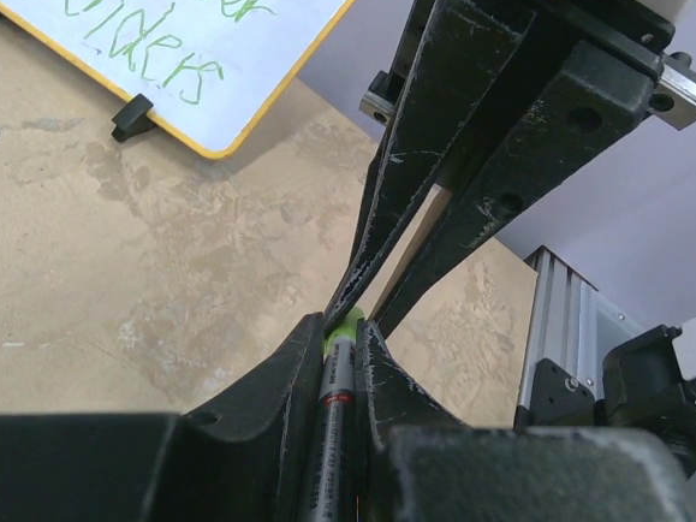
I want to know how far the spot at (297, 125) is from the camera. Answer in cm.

It's 51.2 centimetres away.

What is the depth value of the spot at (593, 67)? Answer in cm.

Depth: 10.2 centimetres.

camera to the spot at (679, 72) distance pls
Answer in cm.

It's about 11.2 centimetres away.

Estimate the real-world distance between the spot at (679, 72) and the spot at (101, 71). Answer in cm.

Approximately 39.6 centimetres.

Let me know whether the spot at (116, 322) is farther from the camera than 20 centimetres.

Yes.

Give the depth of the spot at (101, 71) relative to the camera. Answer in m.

Roughly 0.374 metres.

